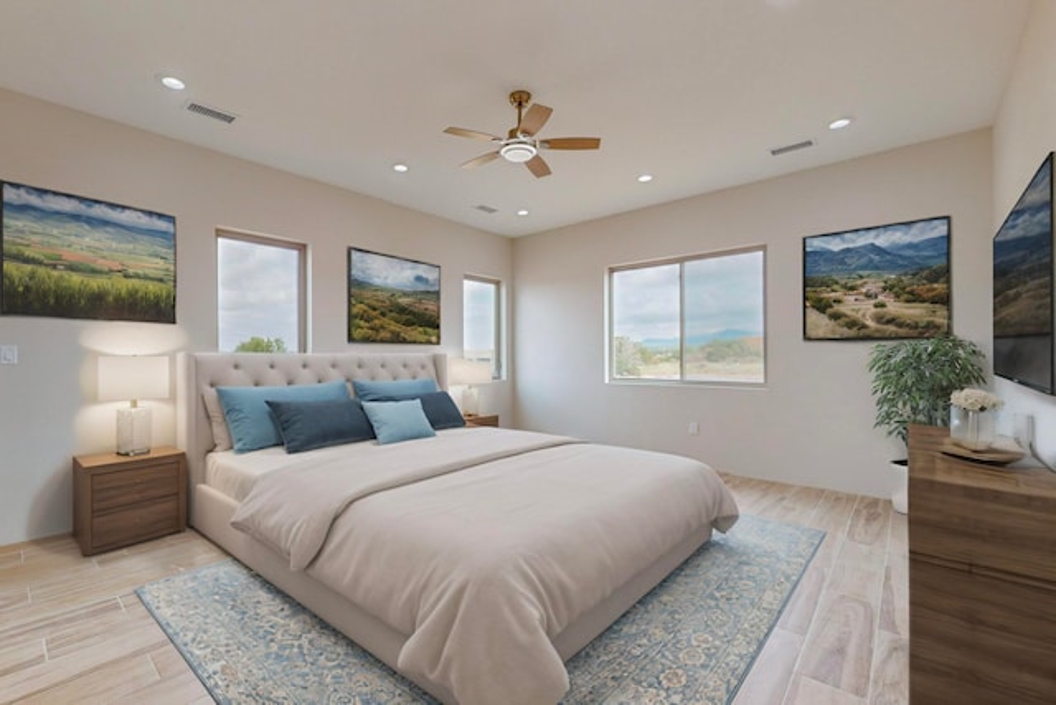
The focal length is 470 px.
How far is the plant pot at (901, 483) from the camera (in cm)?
350.4
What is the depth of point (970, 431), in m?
1.810
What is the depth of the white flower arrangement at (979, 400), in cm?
179.3
